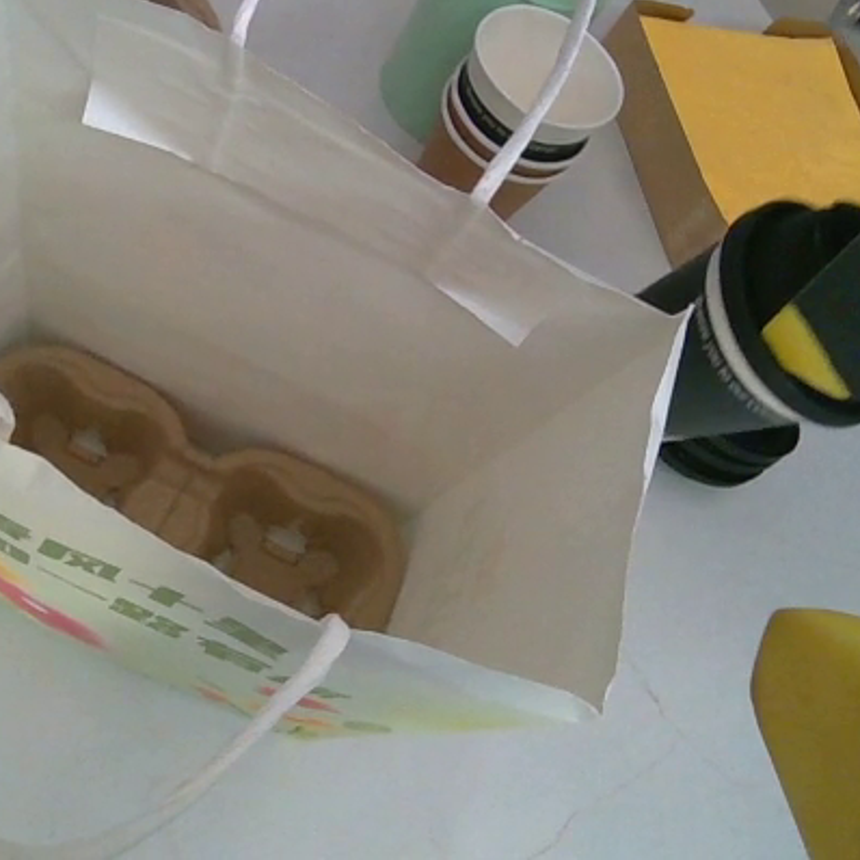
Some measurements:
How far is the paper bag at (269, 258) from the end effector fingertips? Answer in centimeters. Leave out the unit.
20.9
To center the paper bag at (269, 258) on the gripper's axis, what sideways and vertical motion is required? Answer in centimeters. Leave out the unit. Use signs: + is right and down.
-1.9, 2.9
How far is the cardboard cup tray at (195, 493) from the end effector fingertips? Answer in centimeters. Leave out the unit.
30.3
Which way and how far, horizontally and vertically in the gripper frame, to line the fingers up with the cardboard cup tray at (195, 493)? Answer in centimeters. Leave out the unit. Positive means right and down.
-5.8, 16.0
